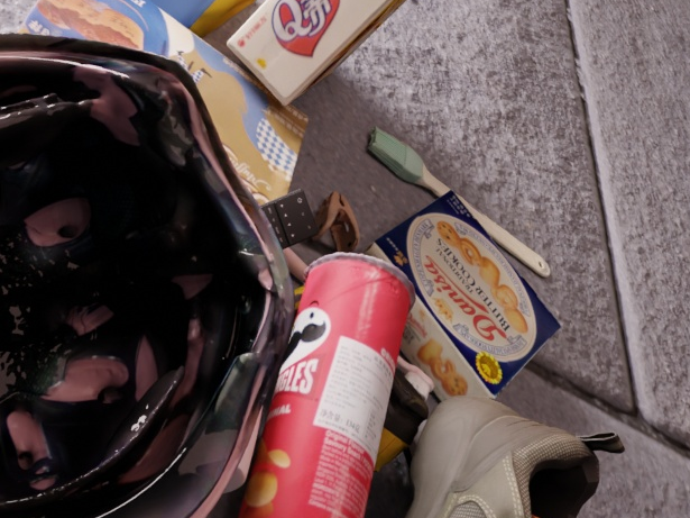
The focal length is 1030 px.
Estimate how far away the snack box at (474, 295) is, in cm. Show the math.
Edge pixels: (393, 228), (510, 382)
Real size across the view ≈ 15.1 cm
Apparent size = sqrt((510 - 393)^2 + (382 - 228)^2) = 193 px
Distance = focal length * real size / apparent size = 1030 * 15.1 / 193 = 80.6 cm
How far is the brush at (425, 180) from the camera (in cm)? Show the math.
Edge pixels: (369, 133), (548, 277)
Real size across the view ≈ 20.4 cm
Apparent size = sqrt((548 - 369)^2 + (277 - 133)^2) = 230 px
Distance = focal length * real size / apparent size = 1030 * 20.4 / 230 = 91.4 cm
